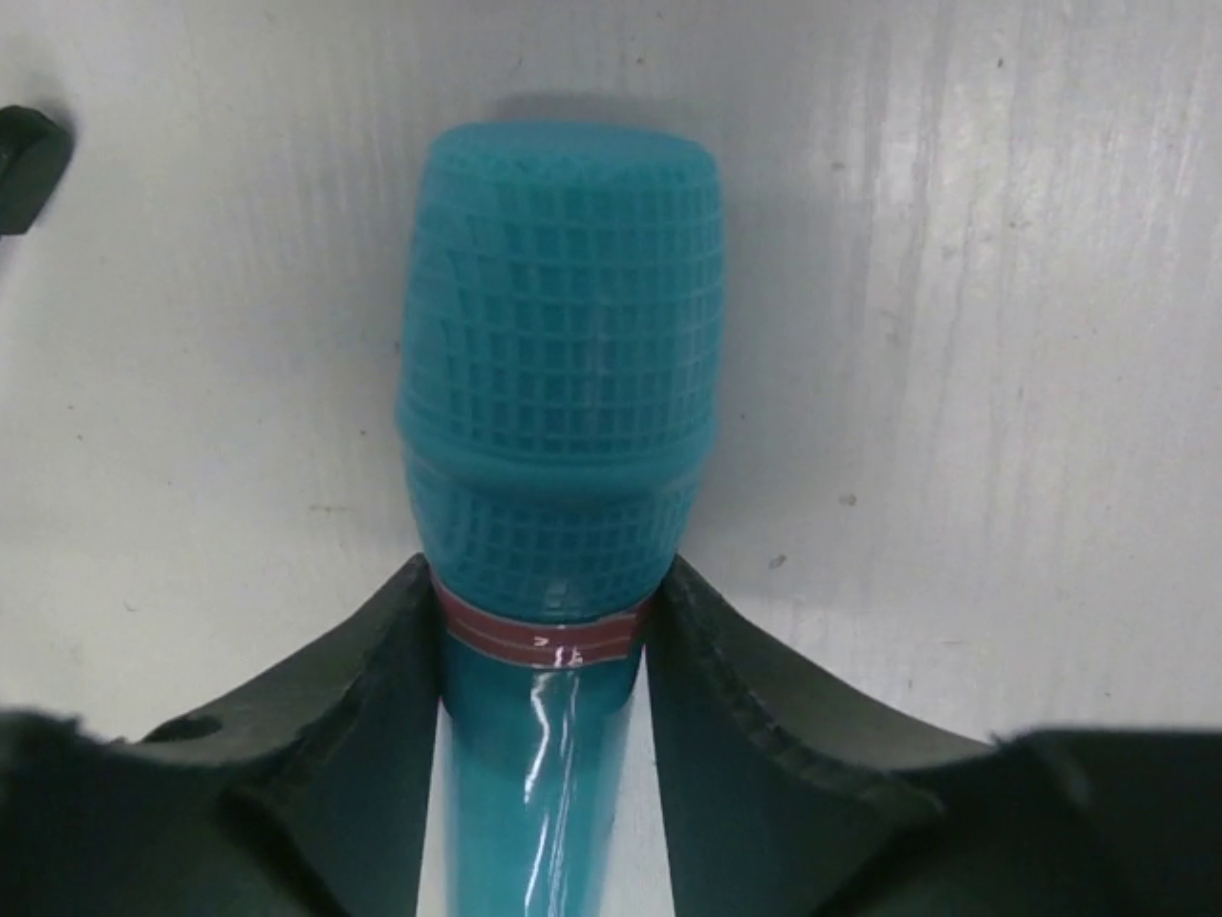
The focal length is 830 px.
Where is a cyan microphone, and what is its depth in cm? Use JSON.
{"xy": [562, 323], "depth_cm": 10.0}
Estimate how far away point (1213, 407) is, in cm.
12.4
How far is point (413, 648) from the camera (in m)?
0.108
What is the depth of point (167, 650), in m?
0.190
